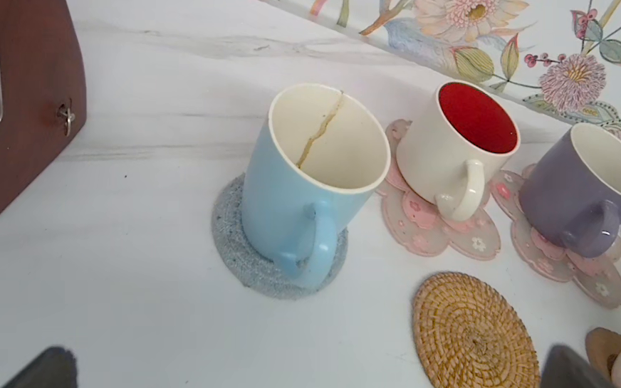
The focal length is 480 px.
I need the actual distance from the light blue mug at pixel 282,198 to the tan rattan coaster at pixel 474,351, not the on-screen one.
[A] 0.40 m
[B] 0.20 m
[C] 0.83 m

B

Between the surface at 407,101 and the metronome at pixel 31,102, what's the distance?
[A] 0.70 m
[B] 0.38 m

B

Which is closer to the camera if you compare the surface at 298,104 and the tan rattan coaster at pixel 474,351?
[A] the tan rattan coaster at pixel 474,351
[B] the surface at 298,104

B

